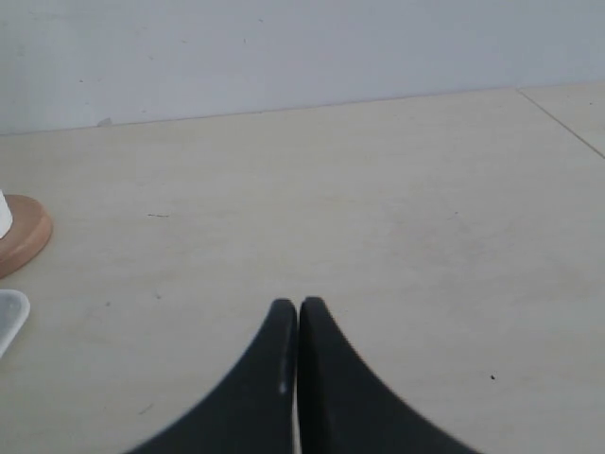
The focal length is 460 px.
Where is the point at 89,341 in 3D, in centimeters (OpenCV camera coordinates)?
(-15.5, 9.8, 34.3)

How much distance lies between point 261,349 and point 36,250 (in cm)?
40.7

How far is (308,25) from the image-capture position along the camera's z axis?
1.955ft

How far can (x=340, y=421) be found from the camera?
2.63 inches

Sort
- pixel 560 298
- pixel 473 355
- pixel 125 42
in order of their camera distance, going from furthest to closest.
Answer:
pixel 125 42 → pixel 560 298 → pixel 473 355

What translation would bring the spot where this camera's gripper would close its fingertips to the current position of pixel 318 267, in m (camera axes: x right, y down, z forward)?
(0.015, 0.018, 0.270)

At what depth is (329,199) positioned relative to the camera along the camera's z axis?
1.552 ft

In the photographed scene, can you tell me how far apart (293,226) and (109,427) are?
221mm

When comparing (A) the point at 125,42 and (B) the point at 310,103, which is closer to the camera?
(A) the point at 125,42

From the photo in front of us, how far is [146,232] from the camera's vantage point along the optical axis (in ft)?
1.472

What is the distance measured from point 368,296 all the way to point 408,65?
0.394 m

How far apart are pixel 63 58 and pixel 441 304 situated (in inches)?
21.47

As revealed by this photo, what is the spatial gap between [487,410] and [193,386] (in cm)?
18.3

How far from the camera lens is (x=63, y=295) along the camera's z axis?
0.386 m

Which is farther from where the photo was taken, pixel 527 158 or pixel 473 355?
pixel 527 158

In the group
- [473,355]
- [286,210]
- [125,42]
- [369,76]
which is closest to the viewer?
[473,355]

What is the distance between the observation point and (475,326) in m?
0.329

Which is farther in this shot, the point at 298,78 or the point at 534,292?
the point at 298,78

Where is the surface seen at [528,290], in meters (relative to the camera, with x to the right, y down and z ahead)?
(0.171, 0.062, 0.353)

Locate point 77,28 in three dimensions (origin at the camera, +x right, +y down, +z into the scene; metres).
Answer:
(-0.275, -0.221, 0.580)

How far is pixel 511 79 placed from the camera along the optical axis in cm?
66.2

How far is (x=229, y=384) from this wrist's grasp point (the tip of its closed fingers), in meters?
0.044

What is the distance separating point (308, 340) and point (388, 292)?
27.8 cm

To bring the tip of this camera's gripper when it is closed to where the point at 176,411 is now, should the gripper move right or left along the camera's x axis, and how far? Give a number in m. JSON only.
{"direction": "left", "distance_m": 0.077}

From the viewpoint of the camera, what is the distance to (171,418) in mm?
289

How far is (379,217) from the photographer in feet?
1.448

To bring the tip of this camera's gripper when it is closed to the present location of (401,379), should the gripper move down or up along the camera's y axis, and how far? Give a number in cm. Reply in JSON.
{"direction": "down", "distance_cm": 7.7}
